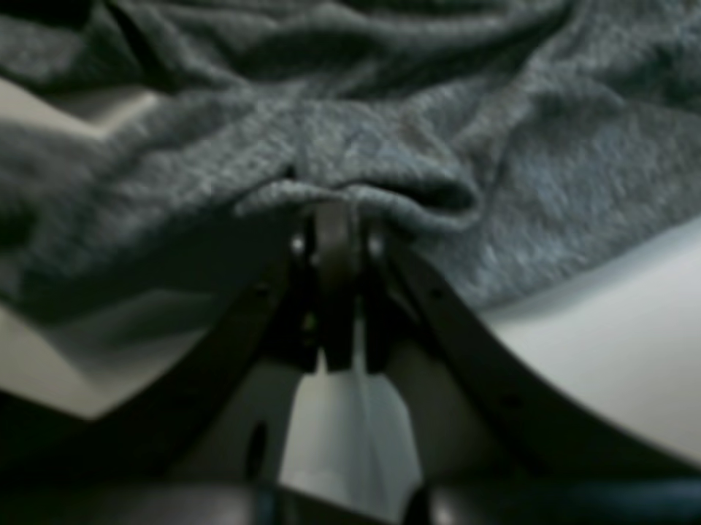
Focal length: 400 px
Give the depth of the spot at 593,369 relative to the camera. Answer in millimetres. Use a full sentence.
Looking through the camera, the spot at 593,369 is about 157 mm away.

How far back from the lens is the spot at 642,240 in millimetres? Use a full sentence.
The spot at 642,240 sits 155 mm from the camera.

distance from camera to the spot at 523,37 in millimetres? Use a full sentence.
From the lens, the spot at 523,37 is about 157 mm away.

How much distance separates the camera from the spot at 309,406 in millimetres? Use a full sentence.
The depth at the spot at 309,406 is 145 mm.

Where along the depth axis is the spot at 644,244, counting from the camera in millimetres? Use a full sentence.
The range from the camera to the spot at 644,244 is 160 mm.

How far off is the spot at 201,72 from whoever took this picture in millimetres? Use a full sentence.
From the lens, the spot at 201,72 is about 141 mm away.

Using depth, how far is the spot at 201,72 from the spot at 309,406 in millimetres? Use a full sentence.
The estimated distance from the spot at 309,406 to the spot at 201,72 is 125 mm.

